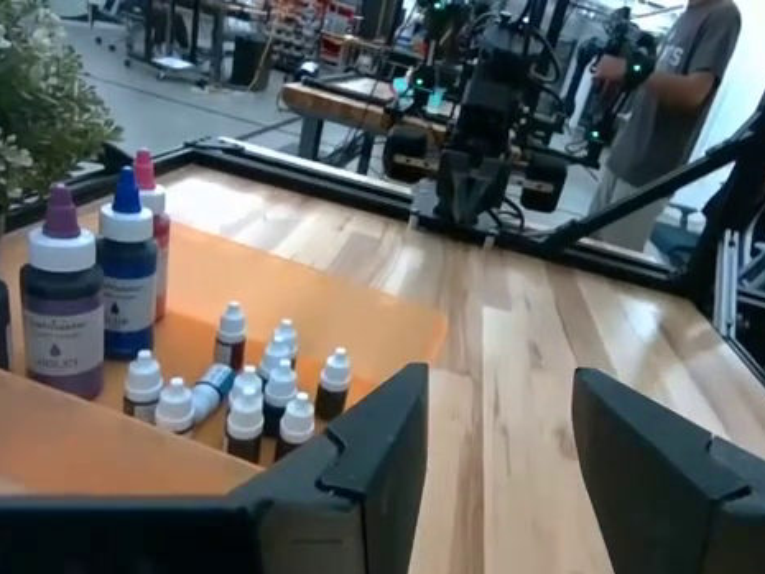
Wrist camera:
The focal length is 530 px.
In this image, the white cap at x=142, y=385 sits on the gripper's left.
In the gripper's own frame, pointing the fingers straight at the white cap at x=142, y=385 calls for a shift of 170 millimeters to the left and 74 millimeters down.
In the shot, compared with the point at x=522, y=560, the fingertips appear higher.
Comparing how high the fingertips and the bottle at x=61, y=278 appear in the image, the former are lower.
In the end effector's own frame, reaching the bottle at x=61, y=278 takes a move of 210 millimeters to the left, 24 millimeters down and 153 millimeters forward.
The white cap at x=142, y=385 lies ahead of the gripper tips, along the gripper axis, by 135 millimeters.
